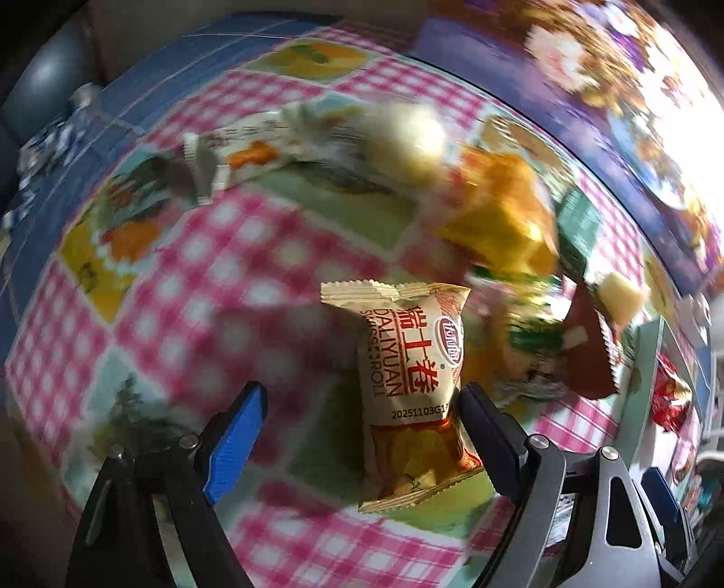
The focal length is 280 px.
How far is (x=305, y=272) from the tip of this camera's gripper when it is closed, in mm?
62

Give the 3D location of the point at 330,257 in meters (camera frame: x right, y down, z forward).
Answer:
(-0.016, -0.028, 0.144)

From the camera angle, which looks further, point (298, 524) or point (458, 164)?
point (458, 164)

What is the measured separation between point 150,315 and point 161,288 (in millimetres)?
16

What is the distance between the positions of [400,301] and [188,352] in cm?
10.8

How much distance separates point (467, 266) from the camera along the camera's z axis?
154mm

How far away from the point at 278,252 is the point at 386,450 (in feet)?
0.360

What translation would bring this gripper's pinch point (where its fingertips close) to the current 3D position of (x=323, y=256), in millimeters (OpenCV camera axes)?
(-20, -64, 14)

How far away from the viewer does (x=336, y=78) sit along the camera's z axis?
0.191m

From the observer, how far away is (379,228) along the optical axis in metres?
0.153

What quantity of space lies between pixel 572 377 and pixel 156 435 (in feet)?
0.736

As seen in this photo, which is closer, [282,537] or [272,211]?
[282,537]

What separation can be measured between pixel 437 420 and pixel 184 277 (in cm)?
14.5

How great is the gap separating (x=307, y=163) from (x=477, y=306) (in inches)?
5.40

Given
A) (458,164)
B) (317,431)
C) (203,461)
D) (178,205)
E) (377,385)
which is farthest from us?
(458,164)

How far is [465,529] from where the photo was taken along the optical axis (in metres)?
0.114

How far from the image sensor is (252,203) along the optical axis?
148 millimetres

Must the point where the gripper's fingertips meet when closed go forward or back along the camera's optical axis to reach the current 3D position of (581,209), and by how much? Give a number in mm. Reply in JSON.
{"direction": "forward", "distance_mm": 22}

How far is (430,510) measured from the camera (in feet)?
0.381

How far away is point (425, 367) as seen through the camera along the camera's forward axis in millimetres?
98

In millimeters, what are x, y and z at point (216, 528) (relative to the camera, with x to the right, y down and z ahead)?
(-32, 49, 41)

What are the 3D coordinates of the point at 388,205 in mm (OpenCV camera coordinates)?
(17, -63, 157)

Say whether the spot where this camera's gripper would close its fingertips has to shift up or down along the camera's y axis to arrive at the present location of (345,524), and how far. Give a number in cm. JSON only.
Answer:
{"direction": "down", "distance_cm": 7.4}

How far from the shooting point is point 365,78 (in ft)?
0.640

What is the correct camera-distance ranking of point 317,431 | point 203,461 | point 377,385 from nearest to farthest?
point 203,461 < point 377,385 < point 317,431

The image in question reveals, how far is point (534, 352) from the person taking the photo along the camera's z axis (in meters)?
0.123
